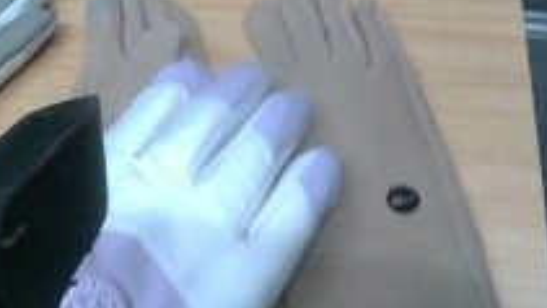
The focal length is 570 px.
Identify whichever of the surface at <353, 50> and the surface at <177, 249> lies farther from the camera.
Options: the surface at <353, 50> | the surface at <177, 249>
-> the surface at <353, 50>
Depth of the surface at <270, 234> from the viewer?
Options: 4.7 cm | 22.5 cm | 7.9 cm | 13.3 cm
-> 22.5 cm
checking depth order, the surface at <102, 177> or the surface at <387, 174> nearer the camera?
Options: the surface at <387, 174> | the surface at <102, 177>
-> the surface at <102, 177>
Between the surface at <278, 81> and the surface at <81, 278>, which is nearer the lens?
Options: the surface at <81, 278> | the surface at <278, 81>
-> the surface at <81, 278>
